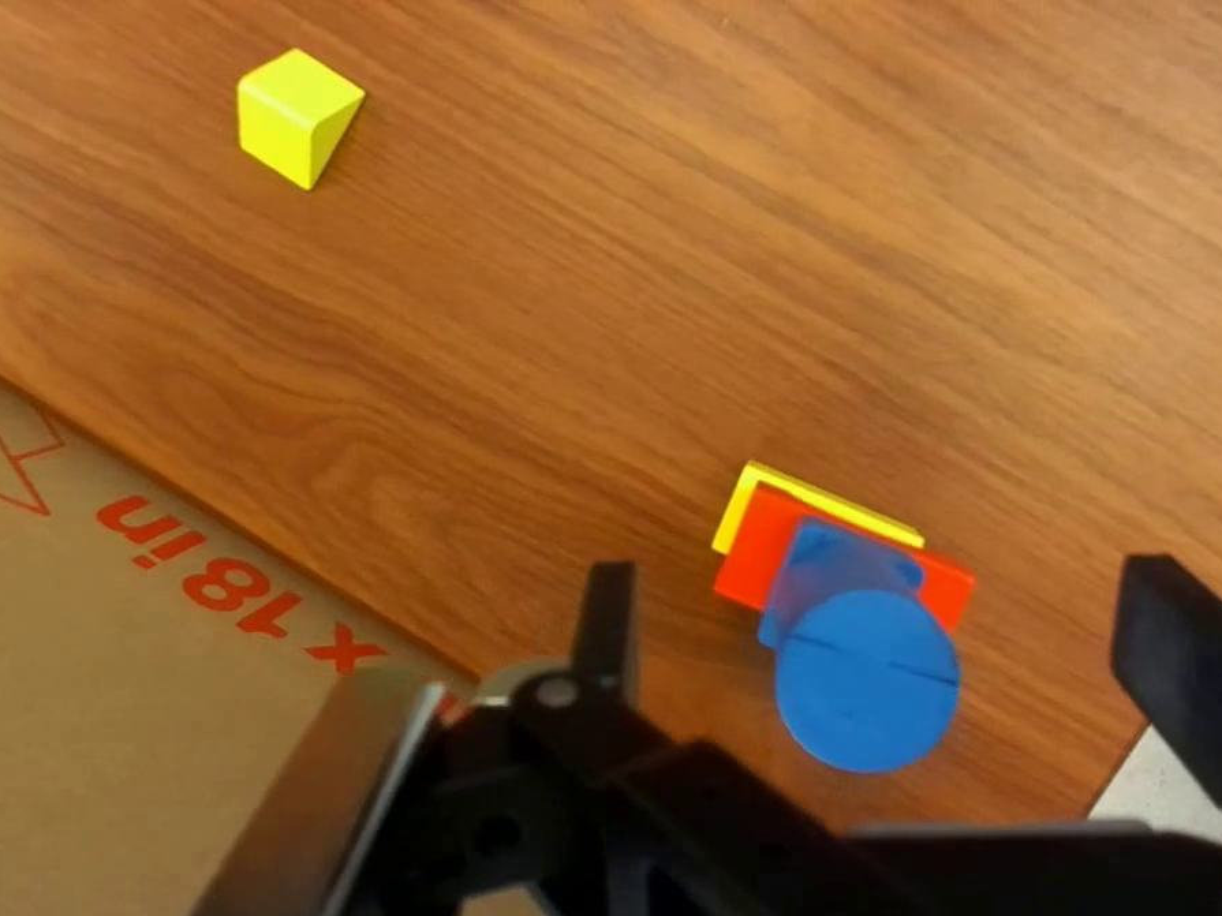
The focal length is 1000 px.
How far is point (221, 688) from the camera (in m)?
0.319
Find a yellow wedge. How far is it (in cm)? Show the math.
Pixel: (295, 115)
Opposite edges: (259, 160), (322, 63)
Apparent size = sqrt((322 - 259)^2 + (160 - 63)^2) = 116 px
Real size ≈ 3.9 cm
Distance = focal length * real size / apparent size = 1000 * 3.9 / 116 = 33.6 cm
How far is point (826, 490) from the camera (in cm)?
33.7
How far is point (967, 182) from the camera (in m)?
0.326
